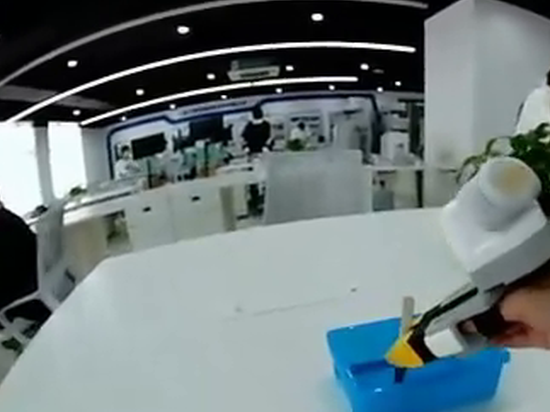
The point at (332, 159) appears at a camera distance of 194.8 centimeters.
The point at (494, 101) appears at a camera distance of 271.6 centimeters.
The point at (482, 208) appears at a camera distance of 19.8 centimeters.
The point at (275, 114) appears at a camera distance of 548.4 centimeters.
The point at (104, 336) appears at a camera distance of 57.3 centimeters.
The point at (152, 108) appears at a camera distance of 567.7 centimeters.
